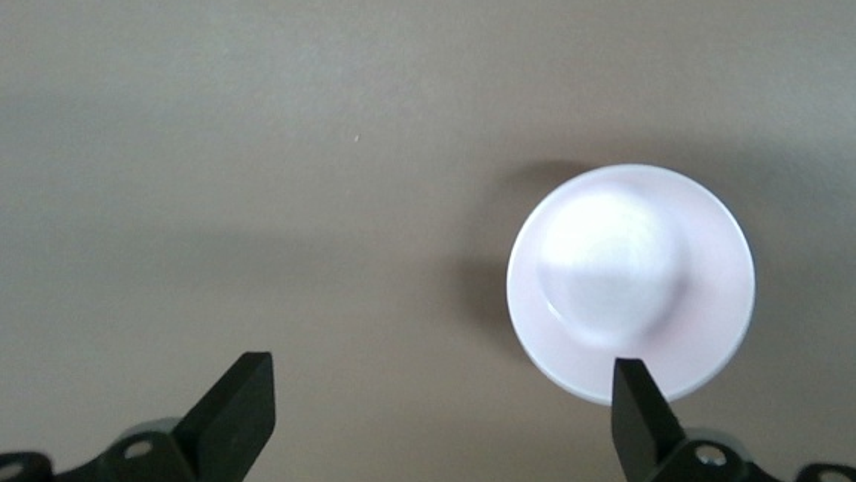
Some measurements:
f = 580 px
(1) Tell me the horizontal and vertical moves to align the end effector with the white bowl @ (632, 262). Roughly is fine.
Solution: Approximately 4 inches to the right and 0 inches up.
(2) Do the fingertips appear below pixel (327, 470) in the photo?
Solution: No.
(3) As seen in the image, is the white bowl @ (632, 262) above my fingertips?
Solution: Yes.
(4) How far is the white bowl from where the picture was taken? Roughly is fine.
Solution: Depth: 12 inches.
